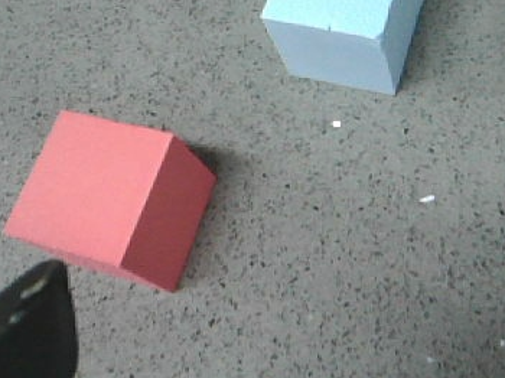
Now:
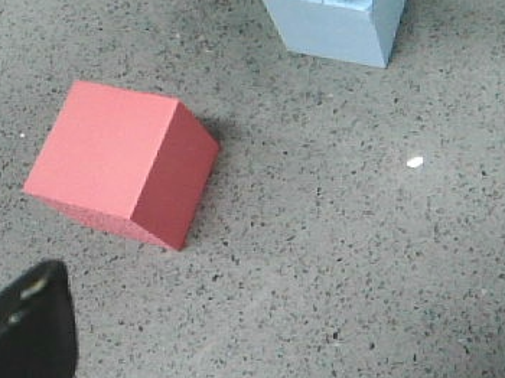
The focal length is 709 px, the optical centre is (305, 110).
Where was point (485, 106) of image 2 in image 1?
[503, 138]
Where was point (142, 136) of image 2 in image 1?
[133, 173]
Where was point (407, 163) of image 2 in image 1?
[419, 200]
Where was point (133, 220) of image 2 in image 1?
[123, 264]
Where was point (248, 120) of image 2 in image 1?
[248, 149]
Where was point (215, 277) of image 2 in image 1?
[212, 322]
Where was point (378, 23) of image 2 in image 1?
[388, 49]
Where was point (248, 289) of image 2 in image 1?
[248, 335]
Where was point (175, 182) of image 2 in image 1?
[169, 221]
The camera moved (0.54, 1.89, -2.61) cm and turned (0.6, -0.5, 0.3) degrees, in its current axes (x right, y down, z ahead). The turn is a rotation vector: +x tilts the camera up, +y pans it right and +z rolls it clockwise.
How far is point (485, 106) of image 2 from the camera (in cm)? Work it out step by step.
Same point in image 1: (503, 138)
Lens distortion: small
Without the rotation = (503, 138) rotated by (-0.6, 0.5, -0.3) degrees = (510, 144)
Disparity in y = 144 − 106 = 38 px
Pixels from centre = 144 − 110 = 34 px
Depth = (focal length × move down − pixels from centre × move ahead) ÷ disparity = (709 × 1.89 − 34 × (-2.61)) ÷ 38 = (1340.01 − (-88.74)) ÷ 38 = 1428.75 ÷ 38 = 37.6 cm
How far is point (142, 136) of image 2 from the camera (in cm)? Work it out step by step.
Same point in image 1: (133, 173)
Lens distortion: small
Without the rotation = (133, 173) rotated by (-0.6, 0.5, -0.3) degrees = (140, 181)
Disparity in y = 181 − 136 = 45 px
Pixels from centre = 181 − 110 = 71 px
Depth = (focal length × move down − pixels from centre × move ahead) ÷ disparity = (709 × 1.89 − 71 × (-2.61)) ÷ 45 = (1340.01 − (-185.31)) ÷ 45 = 1525.32 ÷ 45 = 33.9 cm
